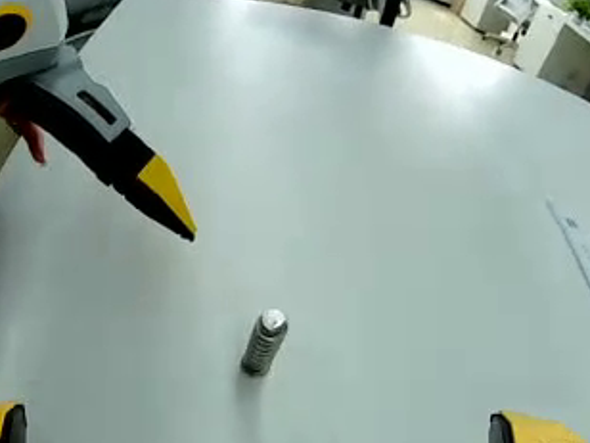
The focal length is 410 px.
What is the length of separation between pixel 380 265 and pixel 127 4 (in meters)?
0.572

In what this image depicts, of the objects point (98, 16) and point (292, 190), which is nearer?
point (292, 190)

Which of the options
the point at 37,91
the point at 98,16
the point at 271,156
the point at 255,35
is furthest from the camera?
the point at 98,16

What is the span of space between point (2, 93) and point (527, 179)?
21.12 inches

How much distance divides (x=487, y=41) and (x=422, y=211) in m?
4.136

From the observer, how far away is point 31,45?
0.473 ft

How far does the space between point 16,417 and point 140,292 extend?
0.179m

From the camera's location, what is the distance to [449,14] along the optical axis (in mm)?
3895

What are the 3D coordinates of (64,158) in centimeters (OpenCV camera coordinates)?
(-19.5, -5.5, 30.4)

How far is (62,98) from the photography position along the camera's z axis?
18.3 centimetres

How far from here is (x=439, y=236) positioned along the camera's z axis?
345 millimetres

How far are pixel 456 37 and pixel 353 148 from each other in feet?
11.906

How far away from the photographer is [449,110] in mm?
522

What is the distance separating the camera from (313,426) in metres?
0.214

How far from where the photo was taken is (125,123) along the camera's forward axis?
0.677ft

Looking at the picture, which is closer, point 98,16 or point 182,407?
point 182,407

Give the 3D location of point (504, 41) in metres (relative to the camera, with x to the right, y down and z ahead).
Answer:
(2.217, -1.823, 3.516)

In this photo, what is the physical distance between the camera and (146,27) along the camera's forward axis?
1.664 ft

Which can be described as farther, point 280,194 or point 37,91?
point 280,194

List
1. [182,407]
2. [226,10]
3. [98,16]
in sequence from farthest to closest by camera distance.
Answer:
[98,16] > [226,10] > [182,407]

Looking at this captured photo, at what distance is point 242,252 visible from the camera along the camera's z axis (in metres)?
0.285

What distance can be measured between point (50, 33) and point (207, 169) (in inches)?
7.67

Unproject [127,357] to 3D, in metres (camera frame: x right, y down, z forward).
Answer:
(-0.096, 0.080, 0.213)
